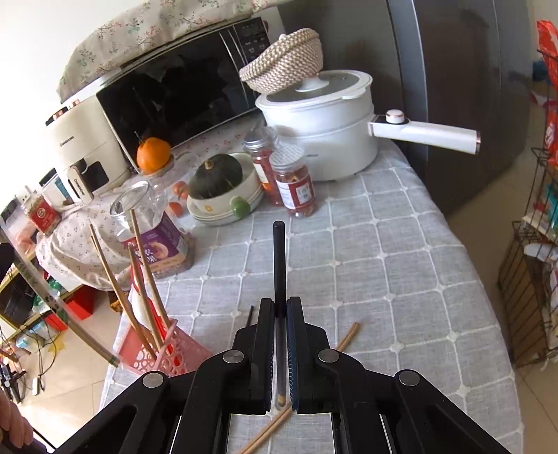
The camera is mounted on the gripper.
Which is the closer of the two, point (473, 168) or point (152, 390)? Point (152, 390).
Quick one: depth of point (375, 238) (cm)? 38.7 cm.
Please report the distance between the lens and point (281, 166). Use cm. 39.2 cm.
